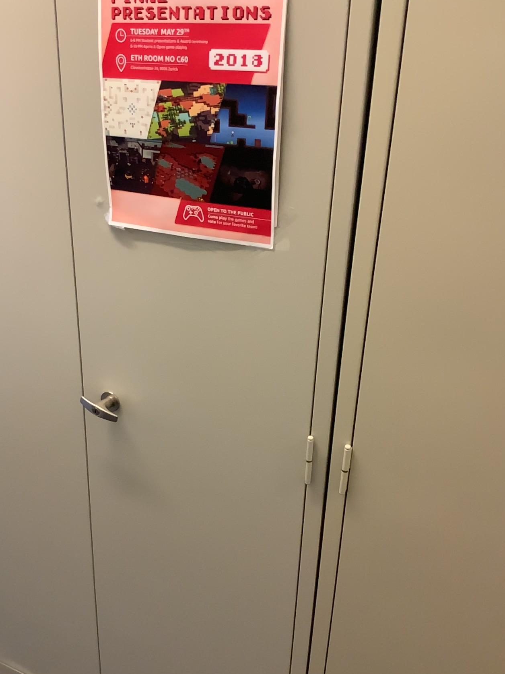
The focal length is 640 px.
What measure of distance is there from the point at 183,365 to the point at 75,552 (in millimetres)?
597

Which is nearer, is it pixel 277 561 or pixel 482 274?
pixel 482 274

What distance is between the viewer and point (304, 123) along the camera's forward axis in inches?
35.1

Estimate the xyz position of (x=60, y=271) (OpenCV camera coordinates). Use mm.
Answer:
(-354, -120, 1173)

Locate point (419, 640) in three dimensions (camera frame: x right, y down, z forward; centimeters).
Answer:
(28, 52, 111)

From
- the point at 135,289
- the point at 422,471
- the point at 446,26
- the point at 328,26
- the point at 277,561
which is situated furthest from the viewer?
the point at 277,561

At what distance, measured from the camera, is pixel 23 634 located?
1.64 meters

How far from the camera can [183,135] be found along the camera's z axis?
96 cm

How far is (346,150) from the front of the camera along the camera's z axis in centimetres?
88

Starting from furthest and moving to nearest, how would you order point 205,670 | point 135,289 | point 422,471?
point 205,670, point 135,289, point 422,471

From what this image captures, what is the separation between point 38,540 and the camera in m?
1.47

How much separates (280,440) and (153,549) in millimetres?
424

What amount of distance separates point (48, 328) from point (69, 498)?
1.27 ft

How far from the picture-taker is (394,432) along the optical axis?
993mm

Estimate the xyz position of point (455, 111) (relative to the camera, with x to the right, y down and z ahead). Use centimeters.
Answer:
(25, -28, 81)

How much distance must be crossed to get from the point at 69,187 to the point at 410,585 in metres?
0.88

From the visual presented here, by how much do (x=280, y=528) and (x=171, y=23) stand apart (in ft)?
2.76

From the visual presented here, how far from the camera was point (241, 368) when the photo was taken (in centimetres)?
107

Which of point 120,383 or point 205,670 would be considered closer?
point 120,383

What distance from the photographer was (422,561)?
1052mm

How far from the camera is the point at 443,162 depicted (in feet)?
2.73

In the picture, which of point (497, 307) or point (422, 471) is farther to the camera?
point (422, 471)

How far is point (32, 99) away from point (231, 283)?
0.46 metres
